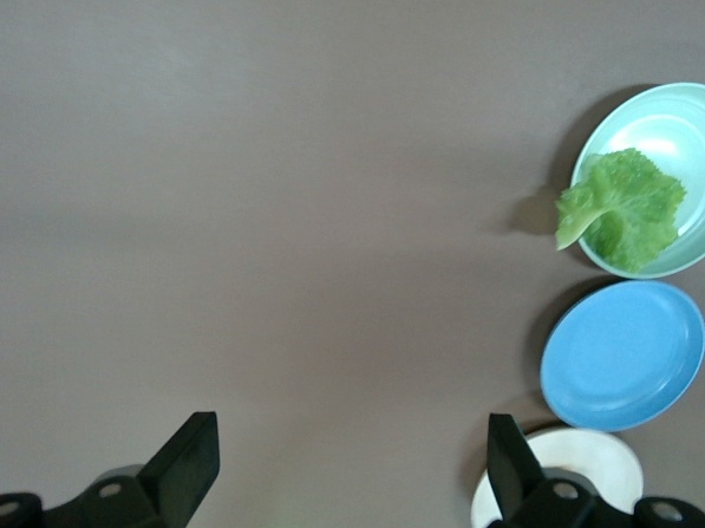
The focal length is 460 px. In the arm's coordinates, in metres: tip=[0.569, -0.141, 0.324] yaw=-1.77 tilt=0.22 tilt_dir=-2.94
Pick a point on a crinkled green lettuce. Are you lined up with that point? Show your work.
Crinkled green lettuce: at (622, 207)
Going straight down, the gripper lands at: (342, 235)
Offset right in the image: about 0.287 m
Offset up in the image: about 0.024 m
Image right, in the arm's axes = (cos(yaw), sin(yaw)) = (cos(-1.77), sin(-1.77)) = (-0.198, -0.980)
Image up, in the arm's axes = (-sin(yaw), cos(yaw)) = (0.980, -0.198)
Move = offset right * image right + offset up * image up = 0.287 * (-0.198, -0.980) + 0.024 * (0.980, -0.198) = (-0.033, -0.286) m
New position = tip + move = (0.569, -0.141) + (-0.033, -0.286) = (0.536, -0.427) m
Length of the move = sqrt((-0.033)^2 + (-0.286)^2) = 0.288 m
Lined up (within 0.02 m)? 0.288 >= 0.02, so no
